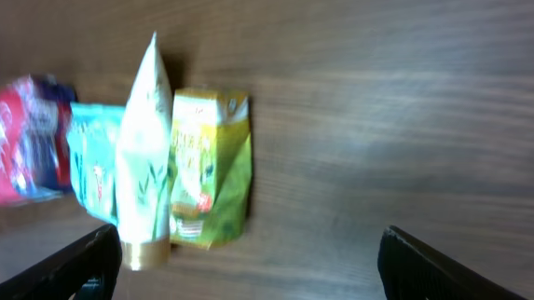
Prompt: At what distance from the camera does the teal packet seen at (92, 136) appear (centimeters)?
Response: About 32.2 centimeters.

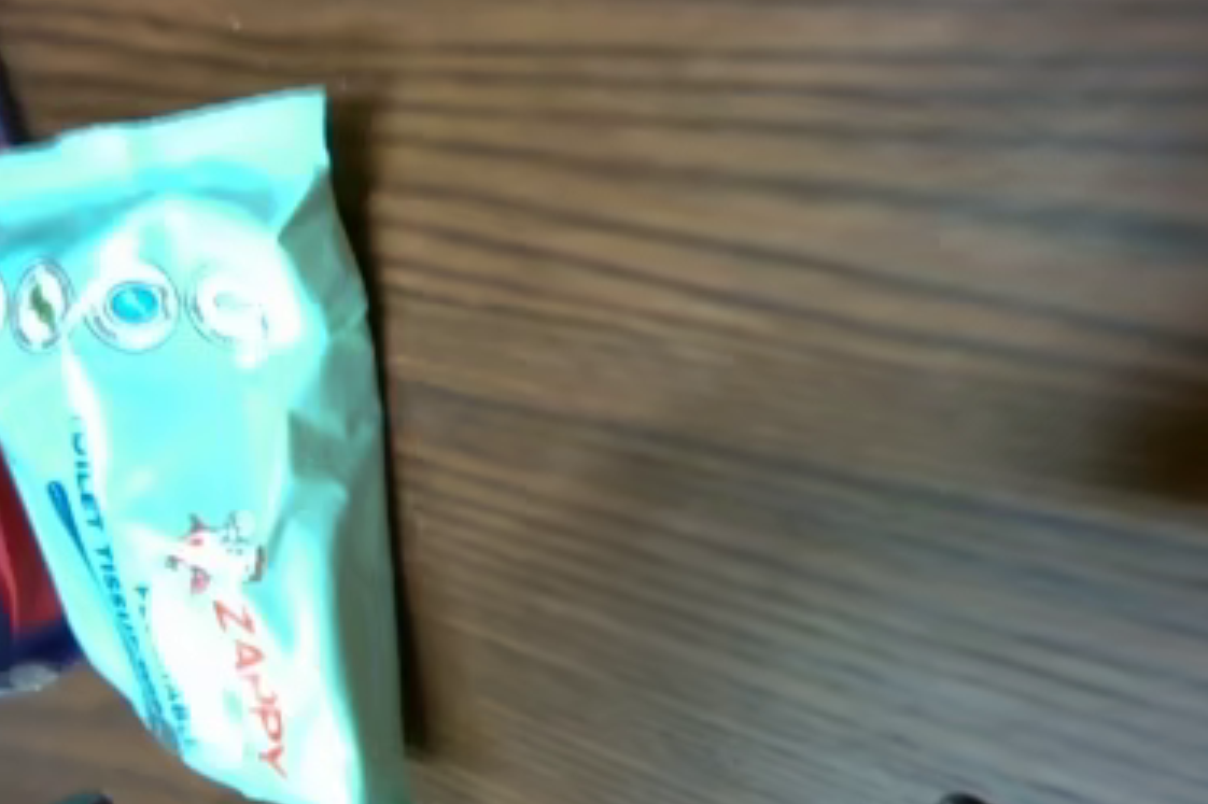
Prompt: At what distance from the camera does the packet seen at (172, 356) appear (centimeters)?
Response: About 15.4 centimeters.

